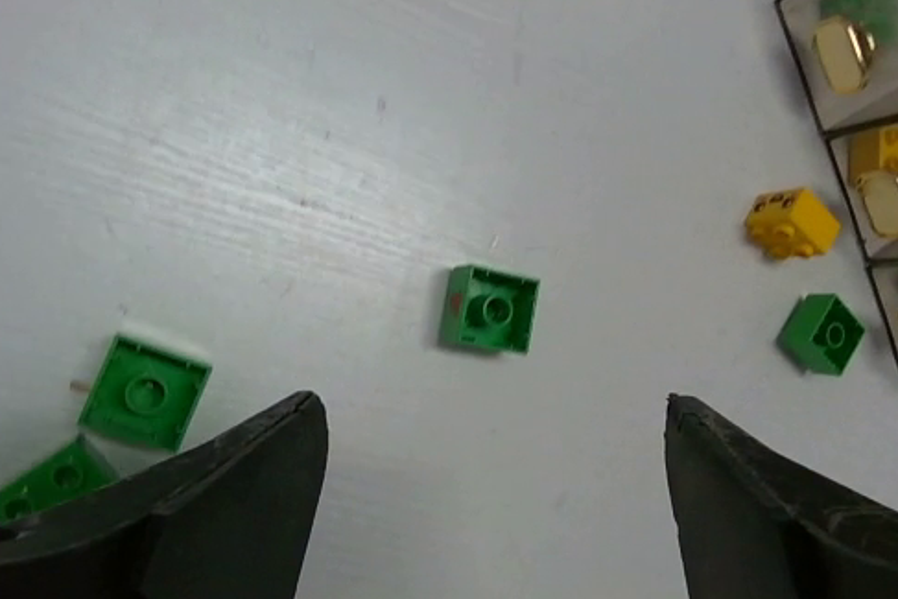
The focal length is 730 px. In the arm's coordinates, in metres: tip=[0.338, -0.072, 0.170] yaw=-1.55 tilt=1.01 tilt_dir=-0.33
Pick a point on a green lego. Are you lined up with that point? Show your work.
Green lego: at (141, 404)
Going straight down, the gripper lands at: (322, 384)
Gap right in the image ≈ -0.064 m
Gap up in the image ≈ -0.005 m
Image right, in the arm's axes = (cos(yaw), sin(yaw)) = (cos(-1.55), sin(-1.55)) = (0.021, -1.000)
Image up, in the arm's axes = (-sin(yaw), cos(yaw)) = (1.000, 0.021)
Move = gap right × image right + gap up × image up = -0.064 × (0.021, -1.000) + (-0.005) × (1.000, 0.021) = (-0.006, 0.064) m
Goal = tip + move = (0.338, -0.072) + (-0.006, 0.064) = (0.332, -0.008) m
Length of the move = √((-0.006)² + 0.064²) = 0.064 m
Lined up (within 0.02 m)? 0.064 ≥ 0.02, so no
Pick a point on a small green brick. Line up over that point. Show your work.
Small green brick: at (821, 332)
Going straight down, the gripper lands at: (322, 384)
Gap right in the image ≈ 0.253 m
Gap up in the image ≈ 0.023 m
Image right, in the arm's axes = (cos(yaw), sin(yaw)) = (cos(-1.55), sin(-1.55)) = (0.021, -1.000)
Image up, in the arm's axes = (-sin(yaw), cos(yaw)) = (1.000, 0.021)
Move = gap right × image right + gap up × image up = 0.253 × (0.021, -1.000) + 0.023 × (1.000, 0.021) = (0.028, -0.253) m
Goal = tip + move = (0.338, -0.072) + (0.028, -0.253) = (0.366, -0.325) m
Length of the move = √(0.028² + (-0.253)²) = 0.255 m
Lined up to begin with (within 0.02 m)? 0.255 ≥ 0.02, so no
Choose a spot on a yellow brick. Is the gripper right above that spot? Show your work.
Yellow brick: at (788, 222)
Going straight down, the gripper lands at: (322, 384)
Gap right in the image ≈ 0.217 m
Gap up in the image ≈ 0.077 m
Image right, in the arm's axes = (cos(yaw), sin(yaw)) = (cos(-1.55), sin(-1.55)) = (0.021, -1.000)
Image up, in the arm's axes = (-sin(yaw), cos(yaw)) = (1.000, 0.021)
Move = gap right × image right + gap up × image up = 0.217 × (0.021, -1.000) + 0.077 × (1.000, 0.021) = (0.082, -0.215) m
Goal = tip + move = (0.338, -0.072) + (0.082, -0.215) = (0.420, -0.287) m
Length of the move = √(0.082² + (-0.215)²) = 0.230 m
Lined up (within 0.02 m)? 0.230 ≥ 0.02, so no
